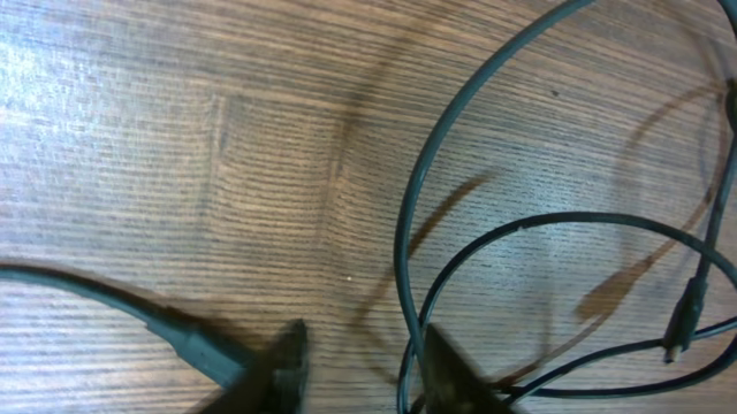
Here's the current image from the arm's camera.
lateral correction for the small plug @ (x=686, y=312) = right
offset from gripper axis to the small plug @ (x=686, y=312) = 0.138m to the right, 0.038m down
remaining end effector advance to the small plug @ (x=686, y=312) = 0.053m
